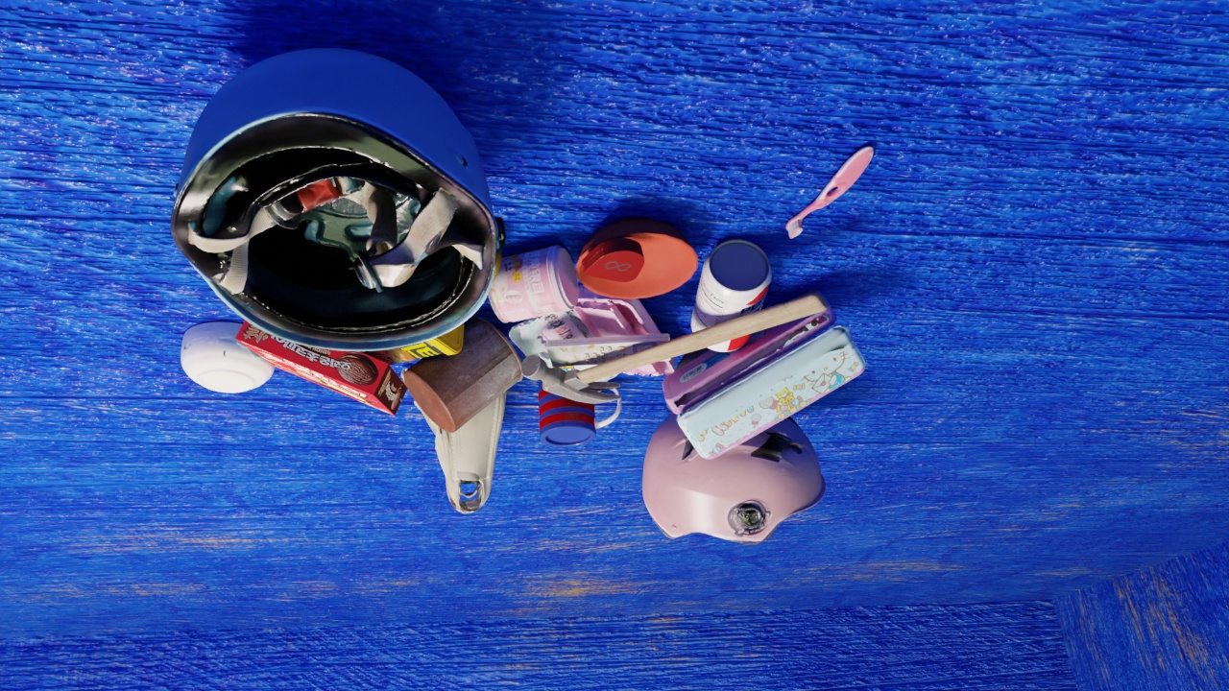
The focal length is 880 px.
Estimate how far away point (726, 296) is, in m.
0.905
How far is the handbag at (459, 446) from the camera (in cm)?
113.7
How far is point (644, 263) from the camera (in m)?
0.866
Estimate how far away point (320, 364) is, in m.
0.941
